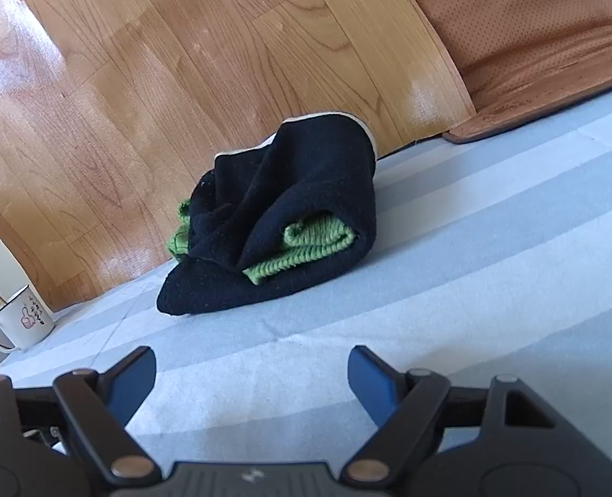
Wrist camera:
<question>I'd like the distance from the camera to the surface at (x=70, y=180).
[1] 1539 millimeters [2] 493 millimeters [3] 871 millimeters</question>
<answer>2</answer>
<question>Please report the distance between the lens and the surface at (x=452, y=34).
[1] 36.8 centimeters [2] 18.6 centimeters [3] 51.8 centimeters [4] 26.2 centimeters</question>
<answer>1</answer>
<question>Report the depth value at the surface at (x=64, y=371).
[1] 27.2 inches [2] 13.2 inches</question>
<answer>2</answer>
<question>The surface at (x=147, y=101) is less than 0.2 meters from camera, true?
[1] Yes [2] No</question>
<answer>2</answer>
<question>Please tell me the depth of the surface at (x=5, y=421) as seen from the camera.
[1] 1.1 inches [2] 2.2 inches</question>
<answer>2</answer>
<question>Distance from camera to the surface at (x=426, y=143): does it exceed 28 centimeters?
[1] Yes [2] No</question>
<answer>1</answer>
